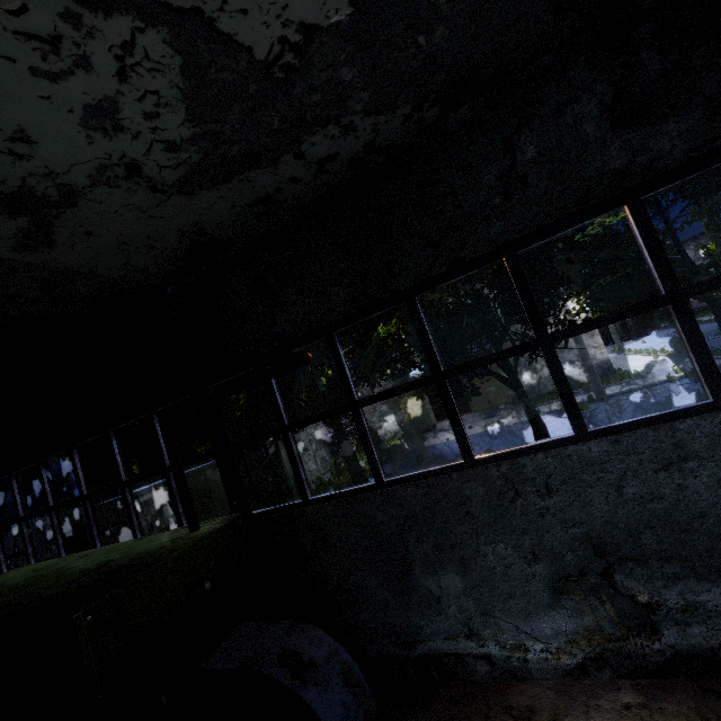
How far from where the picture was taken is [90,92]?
2891mm

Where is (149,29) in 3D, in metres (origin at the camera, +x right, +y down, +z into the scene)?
(-1.53, -2.40, 2.61)

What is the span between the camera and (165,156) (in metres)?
3.71

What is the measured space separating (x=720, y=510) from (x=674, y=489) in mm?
413

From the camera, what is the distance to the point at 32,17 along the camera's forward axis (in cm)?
233

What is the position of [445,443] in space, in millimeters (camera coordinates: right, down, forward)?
(4962, 4831, 21031)

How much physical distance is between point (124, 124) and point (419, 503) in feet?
17.2

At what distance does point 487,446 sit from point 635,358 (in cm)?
1988

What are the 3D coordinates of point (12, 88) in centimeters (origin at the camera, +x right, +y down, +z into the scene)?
(-259, -202, 268)

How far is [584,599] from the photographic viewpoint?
4148 millimetres

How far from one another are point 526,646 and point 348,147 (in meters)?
6.52

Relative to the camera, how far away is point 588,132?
4.00 meters

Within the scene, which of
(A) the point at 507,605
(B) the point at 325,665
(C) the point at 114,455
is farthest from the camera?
(C) the point at 114,455

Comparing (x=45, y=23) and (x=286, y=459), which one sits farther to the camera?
(x=286, y=459)

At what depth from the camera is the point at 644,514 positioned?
3.91 meters

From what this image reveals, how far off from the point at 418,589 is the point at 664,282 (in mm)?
4750

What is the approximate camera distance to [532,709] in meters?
4.05

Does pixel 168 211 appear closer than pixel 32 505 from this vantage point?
Yes

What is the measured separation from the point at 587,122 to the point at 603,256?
5.68m

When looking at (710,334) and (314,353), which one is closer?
(314,353)

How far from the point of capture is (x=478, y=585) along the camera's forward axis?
15.1 feet

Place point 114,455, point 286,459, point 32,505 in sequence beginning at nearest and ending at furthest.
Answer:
point 114,455, point 286,459, point 32,505

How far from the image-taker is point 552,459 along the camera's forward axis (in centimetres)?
423
